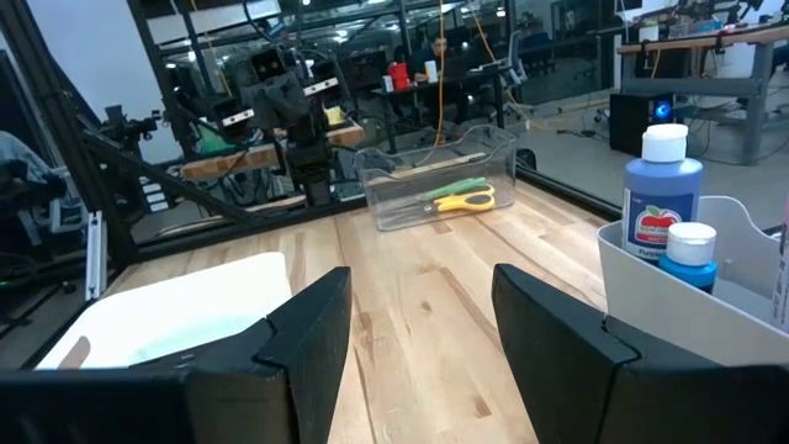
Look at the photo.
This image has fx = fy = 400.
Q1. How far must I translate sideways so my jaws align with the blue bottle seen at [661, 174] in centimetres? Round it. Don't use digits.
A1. Eighteen centimetres to the right

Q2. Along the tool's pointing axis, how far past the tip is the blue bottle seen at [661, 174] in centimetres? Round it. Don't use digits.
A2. Nineteen centimetres

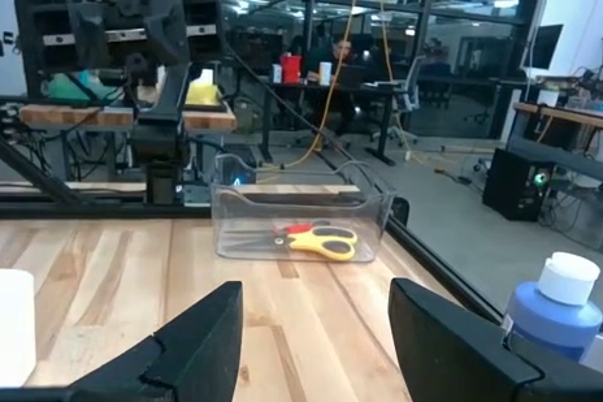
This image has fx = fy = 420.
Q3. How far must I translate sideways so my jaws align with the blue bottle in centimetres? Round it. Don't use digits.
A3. Fifteen centimetres to the right

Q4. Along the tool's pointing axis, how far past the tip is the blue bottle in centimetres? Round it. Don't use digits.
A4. Twelve centimetres

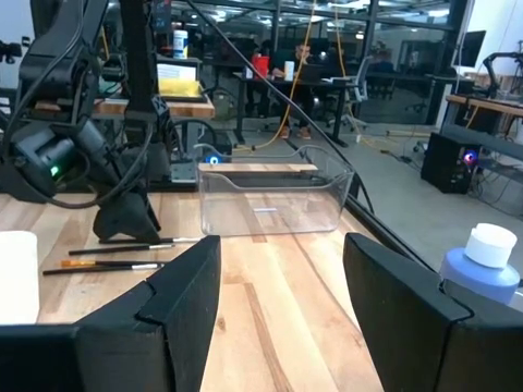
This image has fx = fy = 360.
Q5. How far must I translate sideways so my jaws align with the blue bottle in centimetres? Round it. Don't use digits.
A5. Fifteen centimetres to the right

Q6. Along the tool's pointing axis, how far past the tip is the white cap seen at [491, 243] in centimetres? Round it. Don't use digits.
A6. Twelve centimetres

